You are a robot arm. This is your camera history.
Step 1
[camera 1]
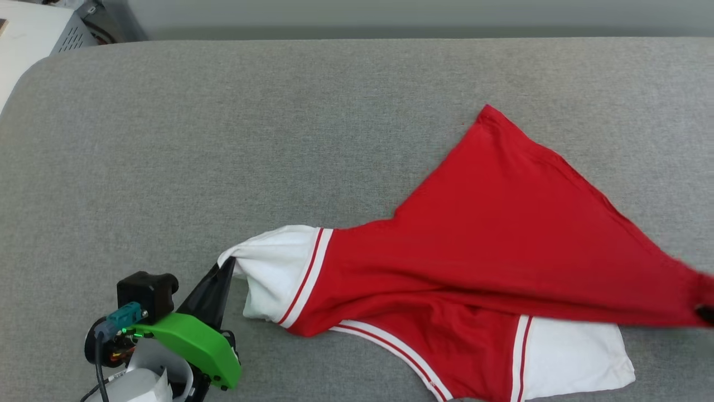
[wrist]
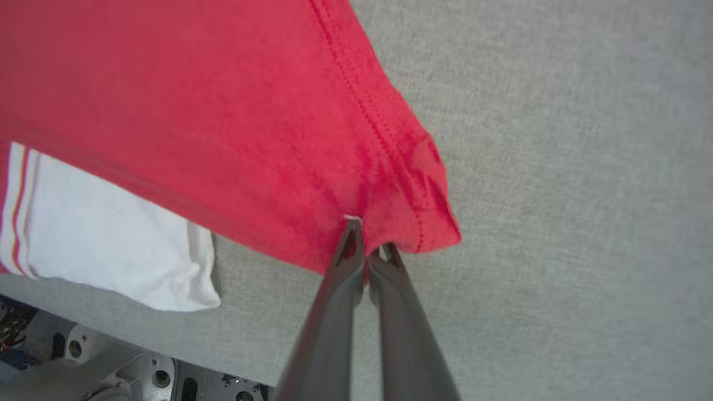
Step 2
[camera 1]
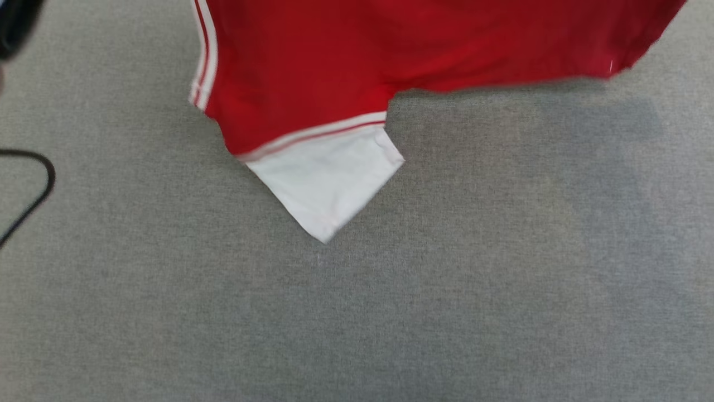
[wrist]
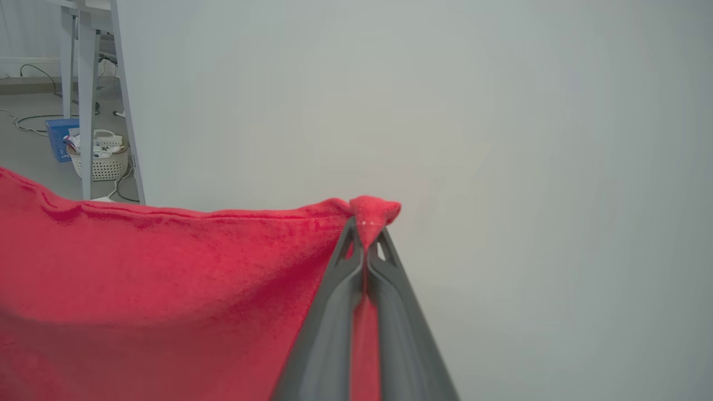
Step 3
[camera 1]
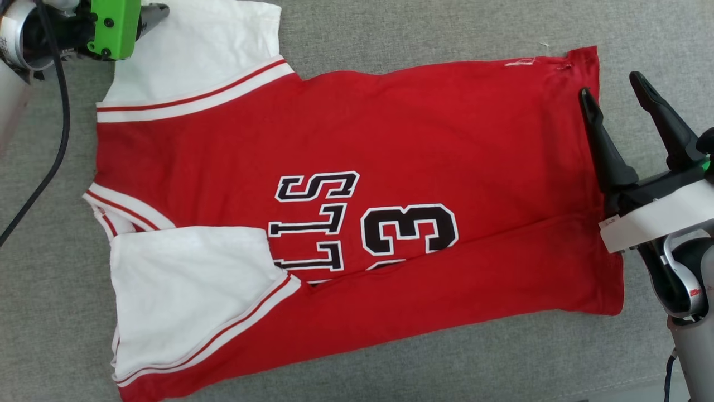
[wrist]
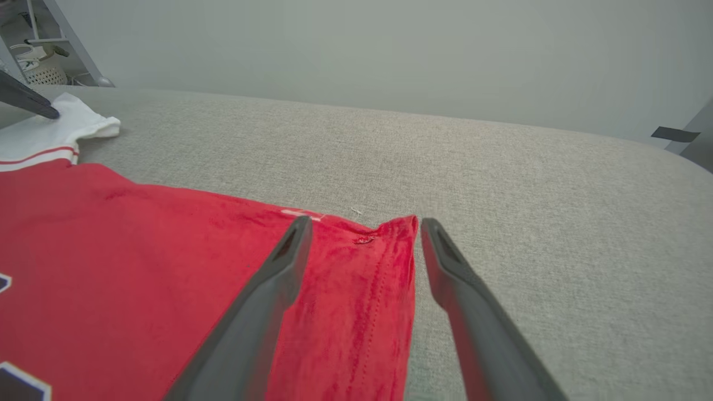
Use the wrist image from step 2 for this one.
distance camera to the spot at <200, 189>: 558 millimeters.
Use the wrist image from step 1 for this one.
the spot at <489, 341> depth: 137 millimeters.
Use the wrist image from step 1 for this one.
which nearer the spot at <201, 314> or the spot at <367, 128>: The spot at <367, 128>.
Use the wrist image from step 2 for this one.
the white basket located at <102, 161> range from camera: 1273 millimeters.
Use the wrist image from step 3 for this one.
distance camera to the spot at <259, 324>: 66 millimeters.
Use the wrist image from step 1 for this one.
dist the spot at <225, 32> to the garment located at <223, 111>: 34 millimeters.
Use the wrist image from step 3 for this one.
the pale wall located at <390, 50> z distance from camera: 426 millimeters.
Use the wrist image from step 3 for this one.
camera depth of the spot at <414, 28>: 396 millimeters.
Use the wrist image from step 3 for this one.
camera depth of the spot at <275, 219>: 178 millimeters.
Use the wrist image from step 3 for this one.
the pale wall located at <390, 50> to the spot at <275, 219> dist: 364 millimeters.
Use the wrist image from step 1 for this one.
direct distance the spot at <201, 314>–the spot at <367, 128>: 132 millimeters.
